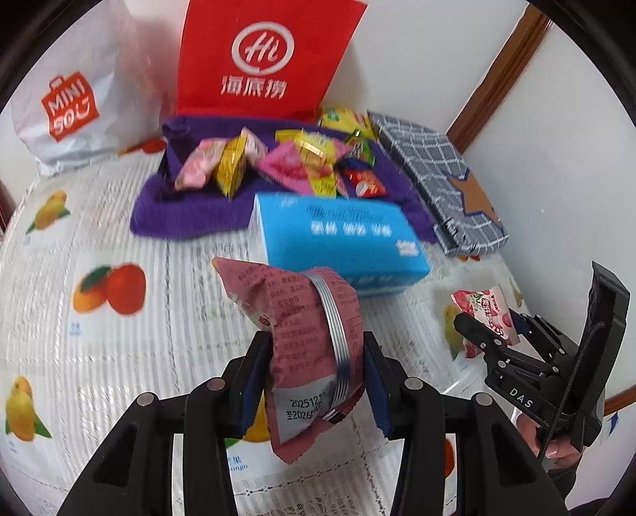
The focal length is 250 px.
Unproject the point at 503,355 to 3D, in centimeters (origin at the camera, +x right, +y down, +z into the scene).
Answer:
(14.1, 5.9, 13.4)

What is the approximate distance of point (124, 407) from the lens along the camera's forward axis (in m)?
0.121

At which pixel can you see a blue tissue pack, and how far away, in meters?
(338, 234), 0.191 meters

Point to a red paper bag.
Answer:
[262, 56]

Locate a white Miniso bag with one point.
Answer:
(75, 103)

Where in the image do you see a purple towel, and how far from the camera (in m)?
(183, 210), 0.187 m

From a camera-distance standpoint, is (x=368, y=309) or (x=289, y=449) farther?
(x=368, y=309)

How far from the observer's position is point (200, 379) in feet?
0.516

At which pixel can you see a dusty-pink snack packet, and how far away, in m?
[302,337], 0.097 m

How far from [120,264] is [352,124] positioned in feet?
1.422

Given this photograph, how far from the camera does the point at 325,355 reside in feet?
0.319

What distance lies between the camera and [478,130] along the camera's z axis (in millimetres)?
486

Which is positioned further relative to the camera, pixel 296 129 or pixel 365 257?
pixel 296 129

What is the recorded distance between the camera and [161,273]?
0.616 ft

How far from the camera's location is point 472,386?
0.221m

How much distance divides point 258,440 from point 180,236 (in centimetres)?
18.5

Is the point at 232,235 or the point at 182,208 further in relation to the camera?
the point at 232,235

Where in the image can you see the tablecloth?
(119,357)

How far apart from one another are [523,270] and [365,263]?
0.560 meters

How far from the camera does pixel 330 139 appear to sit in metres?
0.259

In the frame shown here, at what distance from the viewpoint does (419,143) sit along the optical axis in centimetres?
44.6

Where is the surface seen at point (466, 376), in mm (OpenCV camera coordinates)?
(176, 116, 225)

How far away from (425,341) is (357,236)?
0.139 metres
